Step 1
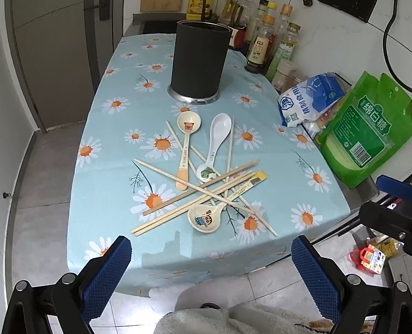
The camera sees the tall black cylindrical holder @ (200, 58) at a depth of 0.327 m.
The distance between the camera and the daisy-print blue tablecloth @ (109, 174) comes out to 0.270 m.
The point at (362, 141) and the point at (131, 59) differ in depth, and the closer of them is the point at (362, 141).
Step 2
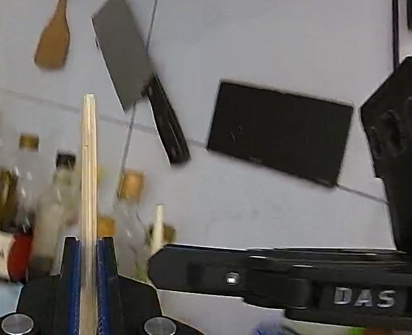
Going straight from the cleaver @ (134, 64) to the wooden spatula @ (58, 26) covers 0.222 m.
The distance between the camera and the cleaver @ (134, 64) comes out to 0.546 m.
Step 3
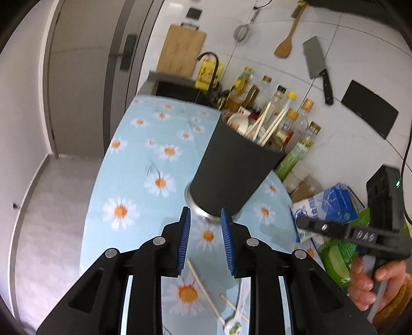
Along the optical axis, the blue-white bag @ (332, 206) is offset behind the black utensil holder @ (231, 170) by 0.079 m.
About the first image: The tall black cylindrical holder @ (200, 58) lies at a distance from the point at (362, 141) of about 0.339 m.
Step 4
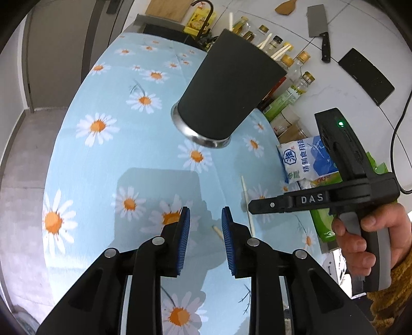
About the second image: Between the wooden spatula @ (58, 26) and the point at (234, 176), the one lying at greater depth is the wooden spatula @ (58, 26).
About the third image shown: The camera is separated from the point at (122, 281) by 0.056 m.
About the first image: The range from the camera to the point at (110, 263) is 0.078 m.
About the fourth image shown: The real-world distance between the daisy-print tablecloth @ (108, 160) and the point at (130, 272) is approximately 0.138 m.
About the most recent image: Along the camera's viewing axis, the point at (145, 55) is 0.323 m out.
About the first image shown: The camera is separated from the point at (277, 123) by 0.409 m.
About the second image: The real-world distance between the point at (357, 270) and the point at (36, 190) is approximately 0.576 m.
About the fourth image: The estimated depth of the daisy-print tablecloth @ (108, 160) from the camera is 0.158 m.
